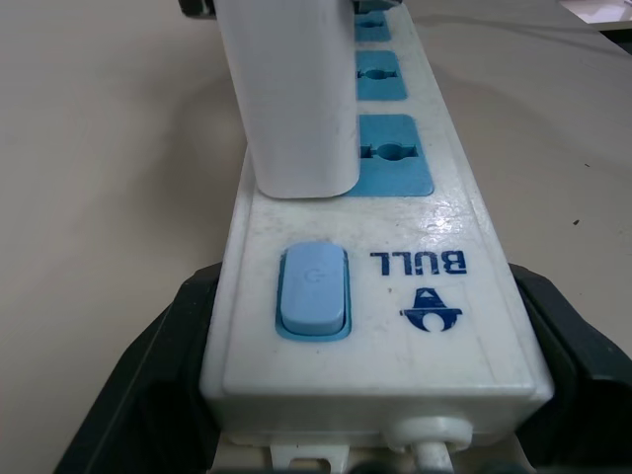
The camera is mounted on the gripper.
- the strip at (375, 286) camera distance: 7.2 cm.
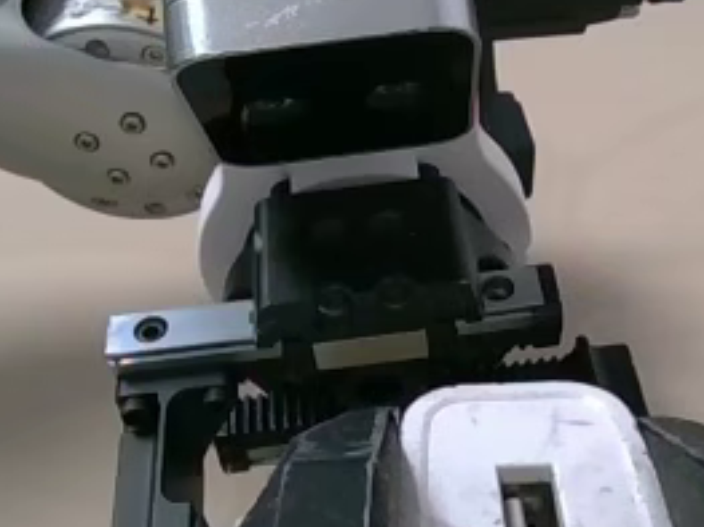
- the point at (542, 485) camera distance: 8.8 cm.
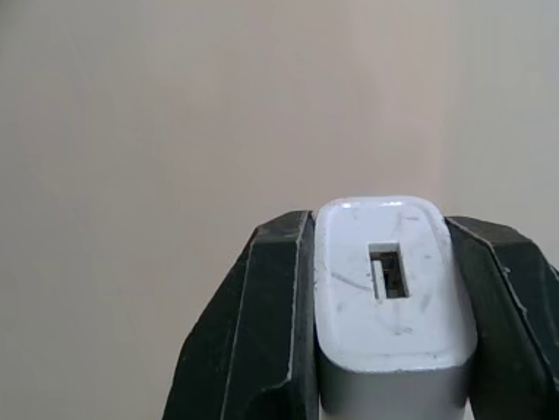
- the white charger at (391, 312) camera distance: 8.2 cm.
